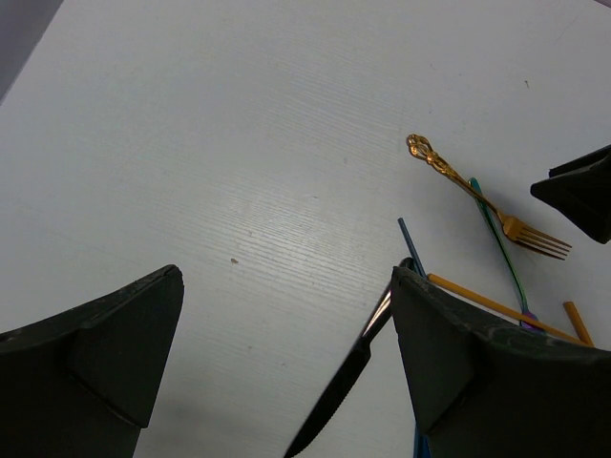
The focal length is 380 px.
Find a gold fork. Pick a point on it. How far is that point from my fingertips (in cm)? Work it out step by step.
Where the fingertips would meet: at (284, 274), depth: about 14.9 cm
Gold fork: at (516, 229), depth: about 40.3 cm
Forward = object depth - fingertip depth = 40.3 - 14.9 = 25.4 cm
Right of the fingertips: about 24.2 cm
Down from the fingertips: about -2.0 cm
Total distance = sqrt(forward^2 + right^2 + down^2) = sqrt(25.4^2 + 24.2^2 + (-2.0)^2) = 35.1 cm
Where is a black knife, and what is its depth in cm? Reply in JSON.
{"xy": [347, 376], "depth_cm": 34.5}
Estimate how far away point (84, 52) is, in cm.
37.1
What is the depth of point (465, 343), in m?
0.08
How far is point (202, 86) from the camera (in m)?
0.38
